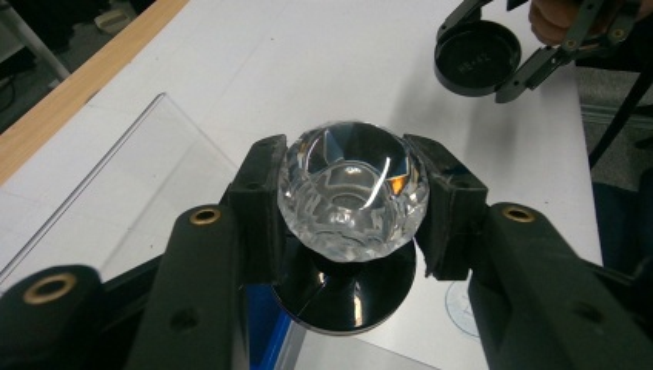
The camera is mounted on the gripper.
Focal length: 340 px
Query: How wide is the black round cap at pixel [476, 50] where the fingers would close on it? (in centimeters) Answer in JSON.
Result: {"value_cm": 5.2}
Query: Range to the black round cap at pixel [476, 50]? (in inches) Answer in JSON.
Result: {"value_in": 8.7}
